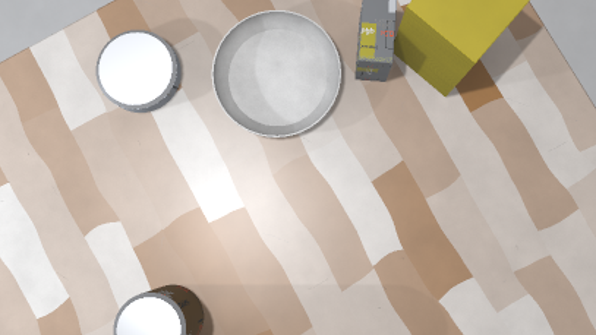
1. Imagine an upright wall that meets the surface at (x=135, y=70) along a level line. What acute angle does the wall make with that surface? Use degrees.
90
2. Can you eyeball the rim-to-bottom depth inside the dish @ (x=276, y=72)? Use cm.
2.5
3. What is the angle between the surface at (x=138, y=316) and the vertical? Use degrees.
90
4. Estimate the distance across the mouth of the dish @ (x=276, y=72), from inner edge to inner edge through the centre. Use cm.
13.2
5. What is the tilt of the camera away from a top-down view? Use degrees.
5
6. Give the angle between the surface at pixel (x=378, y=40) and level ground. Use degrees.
0
